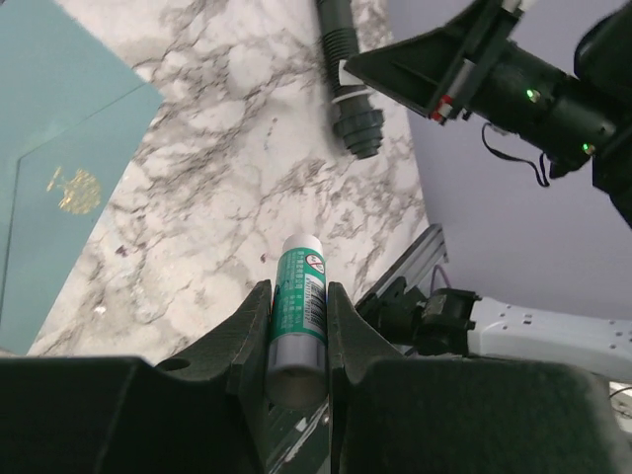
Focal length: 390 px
(1) Judge whether pixel (450, 317) lies more than 80 cm away from the camera. Reply YES or NO.
Solution: NO
(2) Pick the farther one: pixel (581, 267) or the green-labelled glue stick seen at (299, 296).
Solution: Of pixel (581, 267) and the green-labelled glue stick seen at (299, 296), the more remote from the camera is pixel (581, 267).
(3) between pixel (306, 290) and pixel (160, 351) which is further from camera
Solution: Measured from the camera, the farther of pixel (306, 290) and pixel (160, 351) is pixel (160, 351).
(4) How far does the camera sit from pixel (55, 192)?
Solution: The image puts pixel (55, 192) at a depth of 26.1 cm.
(5) Checking: how far is pixel (52, 21) from my camera right now?
Solution: The distance from the camera to pixel (52, 21) is 26.4 cm.
